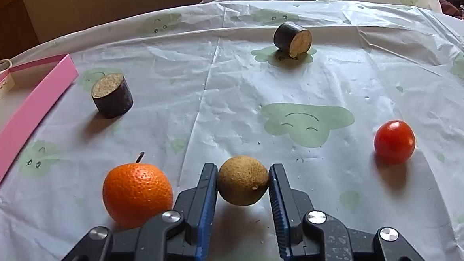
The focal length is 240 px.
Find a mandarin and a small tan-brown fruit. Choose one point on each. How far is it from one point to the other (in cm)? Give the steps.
Mandarin: at (137, 193), depth: about 10.4 cm
Small tan-brown fruit: at (243, 180), depth: about 10.8 cm
Offset in the image plane: about 5.1 cm
Depth offset = 10.8 - 10.4 = 0.4 cm
Total distance = sqrt(offset in the image plane^2 + depth offset^2) = sqrt(5.1^2 + 0.4^2) = 5.1 cm
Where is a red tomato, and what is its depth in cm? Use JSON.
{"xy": [394, 141], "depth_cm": 12.7}
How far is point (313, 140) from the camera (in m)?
0.160
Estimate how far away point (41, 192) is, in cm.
13.2
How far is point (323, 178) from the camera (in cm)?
13.6
